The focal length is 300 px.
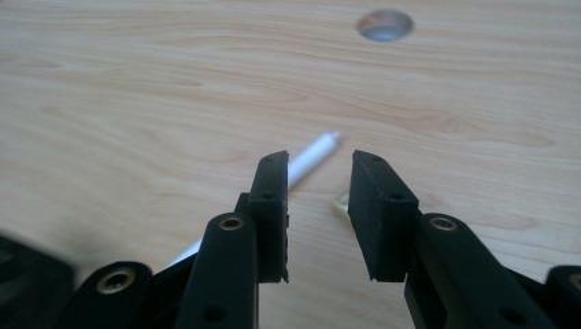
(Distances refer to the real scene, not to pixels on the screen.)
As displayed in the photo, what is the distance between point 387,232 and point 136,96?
26.4cm

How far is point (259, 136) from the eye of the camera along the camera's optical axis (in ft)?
0.724

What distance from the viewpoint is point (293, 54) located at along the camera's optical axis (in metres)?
0.266

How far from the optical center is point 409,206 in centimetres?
7.5

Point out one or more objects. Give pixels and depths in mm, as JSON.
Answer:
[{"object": "white pen", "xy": [311, 155], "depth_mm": 192}]

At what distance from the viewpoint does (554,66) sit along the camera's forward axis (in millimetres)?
214

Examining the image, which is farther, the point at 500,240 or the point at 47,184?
the point at 47,184

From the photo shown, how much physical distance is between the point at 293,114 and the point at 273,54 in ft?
0.254

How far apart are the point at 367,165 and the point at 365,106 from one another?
5.42 inches

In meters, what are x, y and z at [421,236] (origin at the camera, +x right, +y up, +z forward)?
(0.031, -0.017, 0.070)

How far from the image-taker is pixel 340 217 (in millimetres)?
178

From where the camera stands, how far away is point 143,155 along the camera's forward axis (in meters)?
0.228

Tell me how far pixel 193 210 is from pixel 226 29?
199 mm

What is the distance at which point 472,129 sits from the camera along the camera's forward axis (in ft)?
0.644

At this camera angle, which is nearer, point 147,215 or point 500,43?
point 147,215

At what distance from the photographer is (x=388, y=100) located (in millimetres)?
220

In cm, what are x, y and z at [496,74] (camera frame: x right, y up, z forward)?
(15.2, 6.6, 21.8)

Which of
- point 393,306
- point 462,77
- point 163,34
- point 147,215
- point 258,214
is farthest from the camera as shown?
point 163,34
